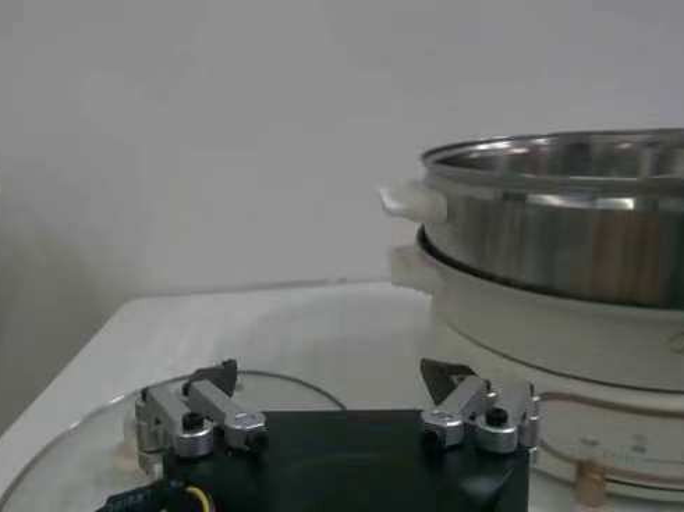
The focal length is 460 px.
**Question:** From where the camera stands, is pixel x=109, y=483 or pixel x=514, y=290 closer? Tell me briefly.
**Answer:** Of pixel x=514, y=290 and pixel x=109, y=483, the one nearer the lens is pixel x=514, y=290.

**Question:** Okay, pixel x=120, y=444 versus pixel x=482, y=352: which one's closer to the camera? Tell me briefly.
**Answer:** Between pixel x=120, y=444 and pixel x=482, y=352, the one that comes first in depth is pixel x=482, y=352.

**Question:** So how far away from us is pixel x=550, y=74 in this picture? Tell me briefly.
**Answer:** Pixel x=550, y=74 sits 0.664 meters from the camera.

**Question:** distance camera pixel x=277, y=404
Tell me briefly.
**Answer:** Pixel x=277, y=404 is at a depth of 0.443 meters.

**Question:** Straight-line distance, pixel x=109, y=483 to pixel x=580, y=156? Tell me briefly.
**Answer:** In the real scene, pixel x=109, y=483 and pixel x=580, y=156 are separated by 0.544 meters, point to point.

